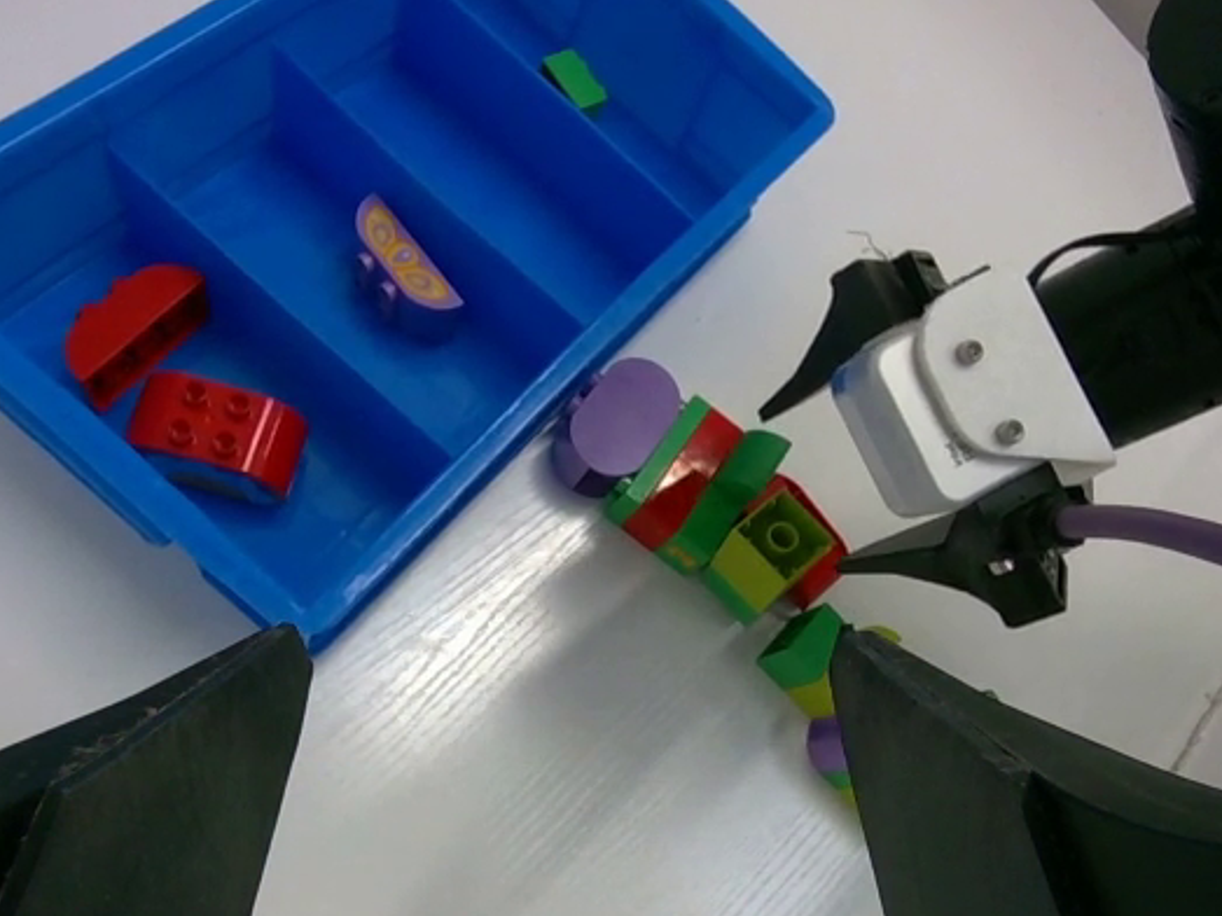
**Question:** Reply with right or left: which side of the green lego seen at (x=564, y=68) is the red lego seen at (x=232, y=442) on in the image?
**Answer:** left

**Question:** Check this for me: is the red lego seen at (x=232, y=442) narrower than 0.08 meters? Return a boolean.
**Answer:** true

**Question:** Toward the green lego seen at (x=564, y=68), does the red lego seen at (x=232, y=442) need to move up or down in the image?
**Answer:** up

